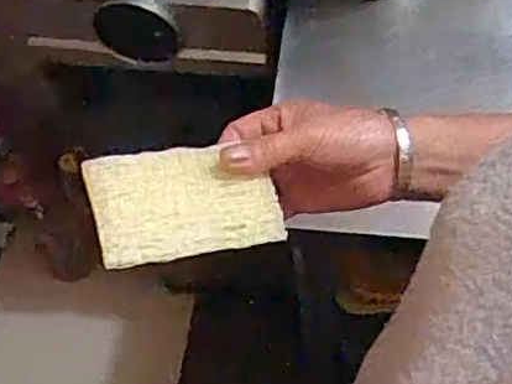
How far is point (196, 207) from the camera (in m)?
0.422
